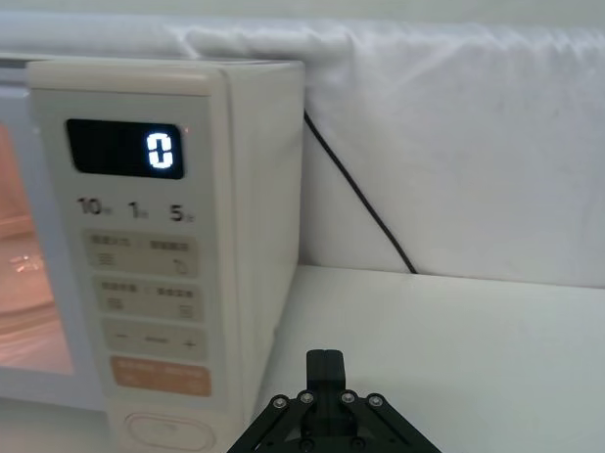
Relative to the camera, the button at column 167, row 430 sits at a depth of 23.7 cm.
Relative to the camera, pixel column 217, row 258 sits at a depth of 18.4 cm.
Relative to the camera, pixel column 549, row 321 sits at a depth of 42.3 cm.
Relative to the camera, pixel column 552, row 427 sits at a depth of 29.7 cm.
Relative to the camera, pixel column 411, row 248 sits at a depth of 49.7 cm.
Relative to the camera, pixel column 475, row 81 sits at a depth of 40.3 cm.
